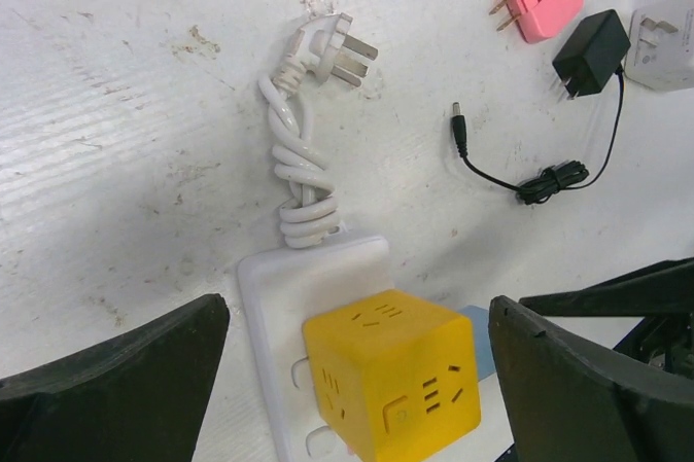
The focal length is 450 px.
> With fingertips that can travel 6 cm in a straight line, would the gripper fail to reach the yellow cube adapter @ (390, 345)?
nope
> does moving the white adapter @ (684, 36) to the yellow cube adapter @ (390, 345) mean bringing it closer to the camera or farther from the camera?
closer
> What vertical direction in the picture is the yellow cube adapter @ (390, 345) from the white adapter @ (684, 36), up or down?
down
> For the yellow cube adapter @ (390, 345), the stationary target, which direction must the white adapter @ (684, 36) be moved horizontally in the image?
left
